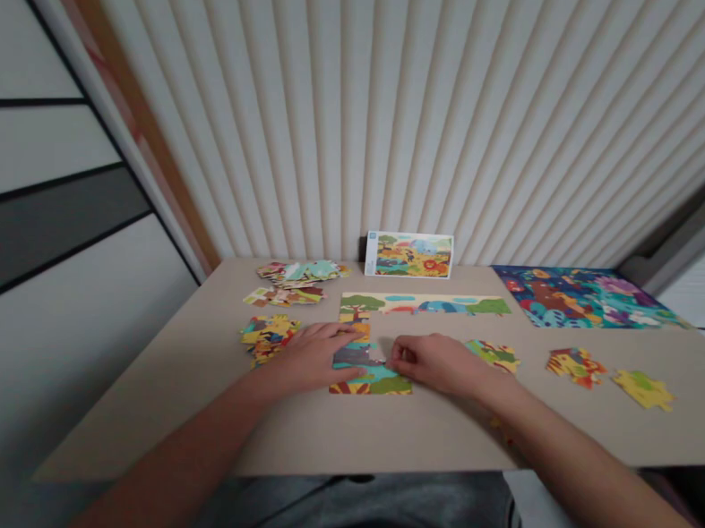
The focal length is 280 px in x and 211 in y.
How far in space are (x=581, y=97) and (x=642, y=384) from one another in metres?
1.17

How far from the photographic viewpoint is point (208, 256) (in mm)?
633

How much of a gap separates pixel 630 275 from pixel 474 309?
1.373 ft

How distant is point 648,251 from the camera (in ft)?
1.76

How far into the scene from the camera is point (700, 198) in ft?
1.46

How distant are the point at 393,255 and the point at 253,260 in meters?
0.30

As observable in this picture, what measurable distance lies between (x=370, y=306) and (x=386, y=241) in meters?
0.18

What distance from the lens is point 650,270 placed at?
0.53 meters

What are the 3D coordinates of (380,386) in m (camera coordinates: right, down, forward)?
(0.037, 0.209, 0.353)

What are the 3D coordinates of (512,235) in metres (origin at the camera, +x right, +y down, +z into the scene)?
(0.341, -0.082, 0.561)

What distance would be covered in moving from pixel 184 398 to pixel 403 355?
25.5 centimetres

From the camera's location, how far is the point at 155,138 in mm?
454

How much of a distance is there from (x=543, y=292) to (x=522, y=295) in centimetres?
5.0

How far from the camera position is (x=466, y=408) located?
32.7 cm

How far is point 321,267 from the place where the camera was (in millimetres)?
543

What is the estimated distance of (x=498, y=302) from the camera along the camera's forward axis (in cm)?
48.8

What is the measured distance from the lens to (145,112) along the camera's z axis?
427 mm

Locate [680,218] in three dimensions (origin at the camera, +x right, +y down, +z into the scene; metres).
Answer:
(0.629, -0.118, 0.474)
